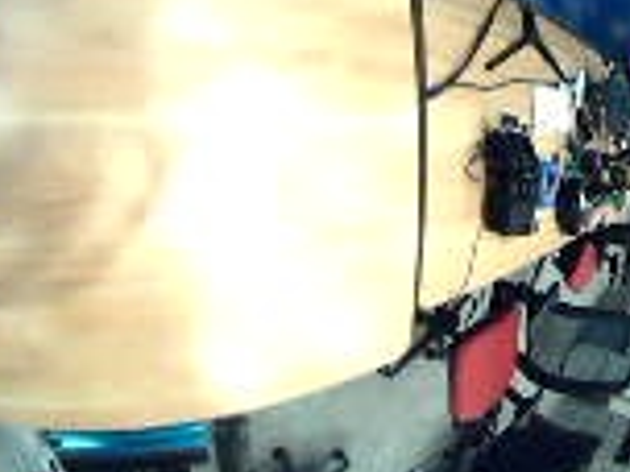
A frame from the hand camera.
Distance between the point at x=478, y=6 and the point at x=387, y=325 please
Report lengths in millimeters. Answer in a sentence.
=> My estimate is 604 millimeters.
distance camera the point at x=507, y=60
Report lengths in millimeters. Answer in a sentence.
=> I'd estimate 528 millimeters.
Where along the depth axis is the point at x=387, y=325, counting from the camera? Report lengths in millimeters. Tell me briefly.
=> Maybe 425 millimeters.
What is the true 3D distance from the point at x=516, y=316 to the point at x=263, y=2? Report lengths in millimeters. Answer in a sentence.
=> My estimate is 1402 millimeters.
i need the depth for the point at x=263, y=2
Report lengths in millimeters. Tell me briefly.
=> Close to 249 millimeters.
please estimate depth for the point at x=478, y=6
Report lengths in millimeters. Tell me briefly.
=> Close to 457 millimeters.
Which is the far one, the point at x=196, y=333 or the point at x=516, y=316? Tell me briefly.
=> The point at x=516, y=316.
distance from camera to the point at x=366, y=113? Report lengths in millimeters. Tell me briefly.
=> Roughly 336 millimeters.
